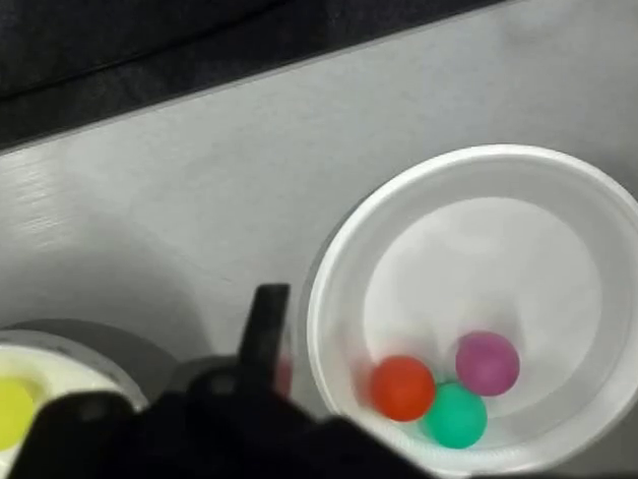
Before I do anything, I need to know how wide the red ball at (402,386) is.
1.7 inches

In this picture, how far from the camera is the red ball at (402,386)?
17.7 inches

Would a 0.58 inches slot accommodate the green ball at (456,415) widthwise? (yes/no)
No

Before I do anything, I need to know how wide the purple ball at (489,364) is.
1.5 inches

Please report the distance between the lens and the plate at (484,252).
18.2 inches

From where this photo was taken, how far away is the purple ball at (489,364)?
17.6 inches

